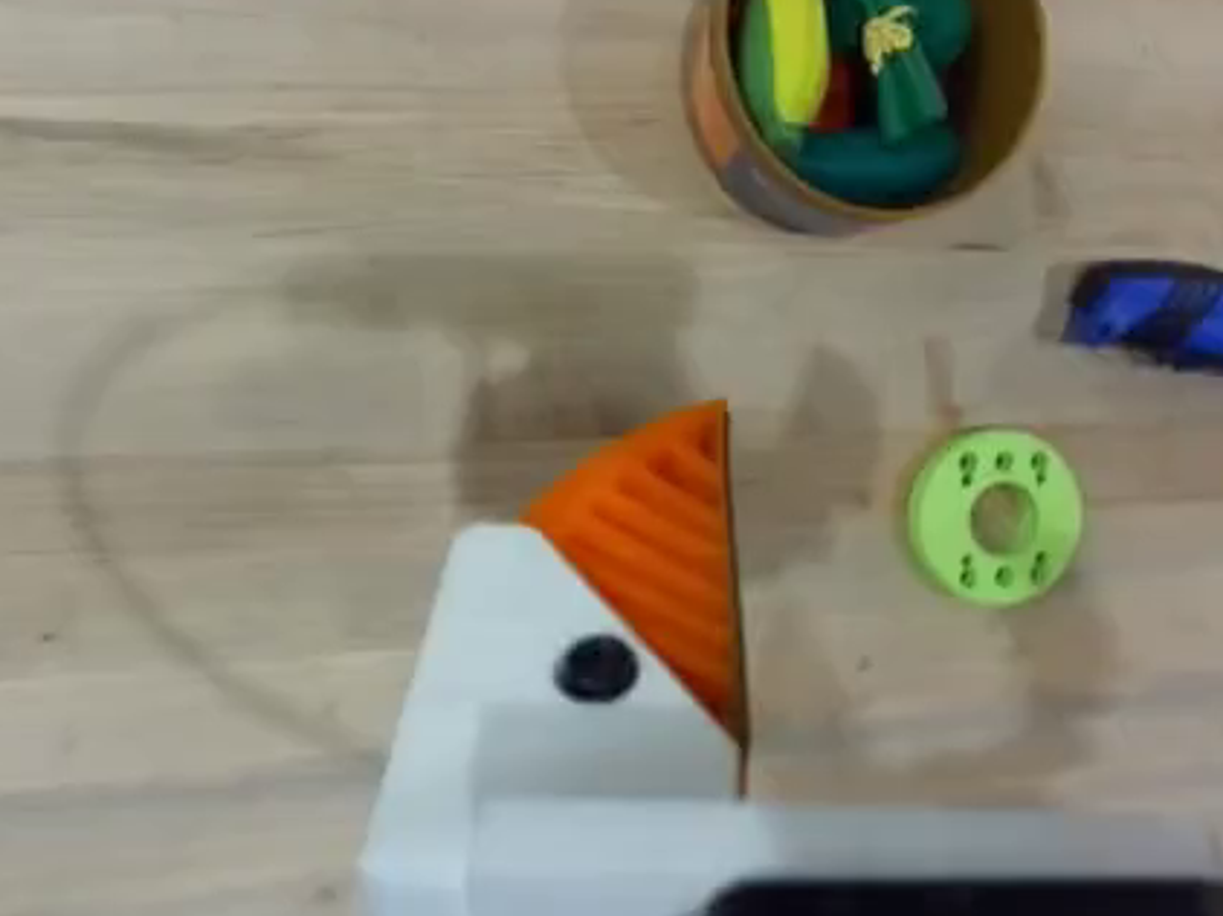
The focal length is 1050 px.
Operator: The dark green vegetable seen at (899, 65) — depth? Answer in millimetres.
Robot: 423 mm
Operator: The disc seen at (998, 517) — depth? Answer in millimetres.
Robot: 540 mm
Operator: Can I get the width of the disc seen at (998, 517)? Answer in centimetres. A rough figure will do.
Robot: 10 cm
